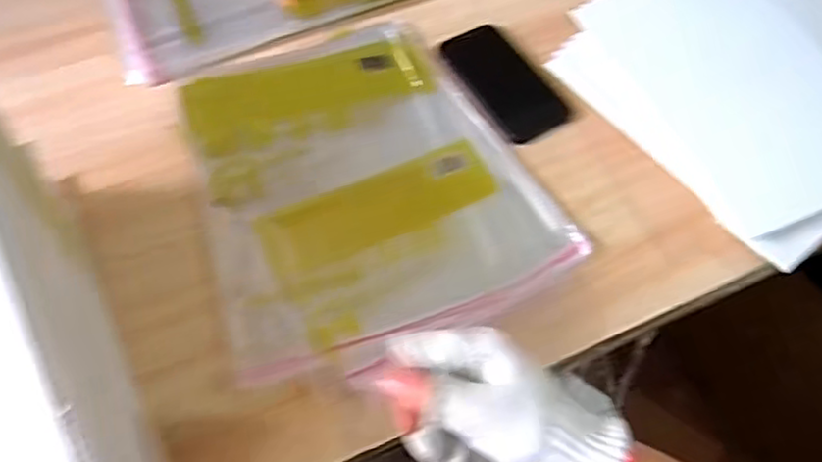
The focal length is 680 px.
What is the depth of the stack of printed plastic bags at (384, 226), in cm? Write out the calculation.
Endpoints: (231, 351), (592, 244)
True size ≈ 34.8 cm
Apparent size = √((592 − 231)² + (351 − 244)²) = 377 px
Depth = focal length × true size ÷ apparent size = 680 × 34.8 ÷ 377 = 62.8 cm
